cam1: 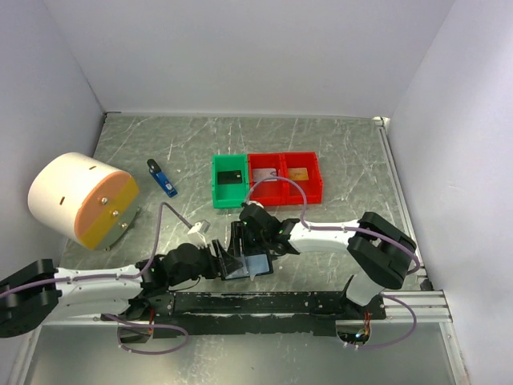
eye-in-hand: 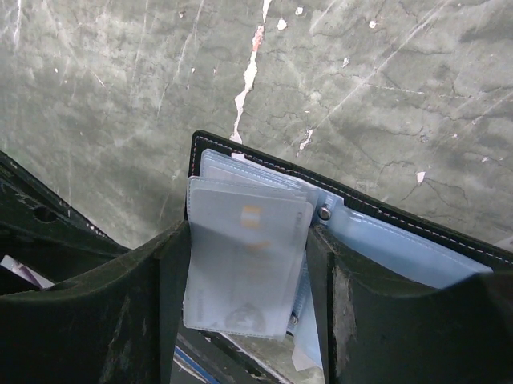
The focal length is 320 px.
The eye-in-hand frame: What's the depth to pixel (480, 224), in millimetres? 115 millimeters
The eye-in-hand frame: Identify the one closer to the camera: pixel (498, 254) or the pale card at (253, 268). pixel (498, 254)
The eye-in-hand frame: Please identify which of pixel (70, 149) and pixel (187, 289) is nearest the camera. pixel (187, 289)
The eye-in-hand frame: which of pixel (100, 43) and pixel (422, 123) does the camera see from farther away pixel (100, 43)
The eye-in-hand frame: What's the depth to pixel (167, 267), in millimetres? 108 millimeters
